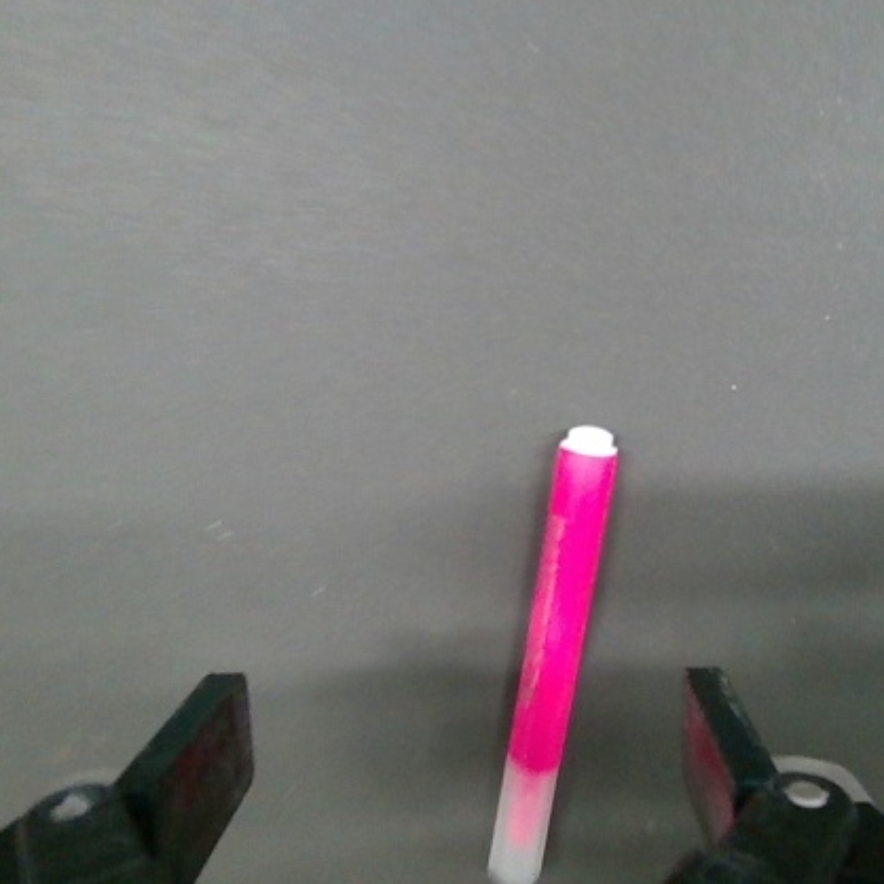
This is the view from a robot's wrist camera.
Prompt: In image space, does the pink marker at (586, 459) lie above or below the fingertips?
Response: The pink marker at (586, 459) appears above the fingertips in the photo.

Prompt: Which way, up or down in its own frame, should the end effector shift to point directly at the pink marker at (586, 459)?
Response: Go up.

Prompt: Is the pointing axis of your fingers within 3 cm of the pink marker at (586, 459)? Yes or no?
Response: no

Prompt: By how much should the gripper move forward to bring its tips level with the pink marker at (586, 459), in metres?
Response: I'd say 0.061 m.

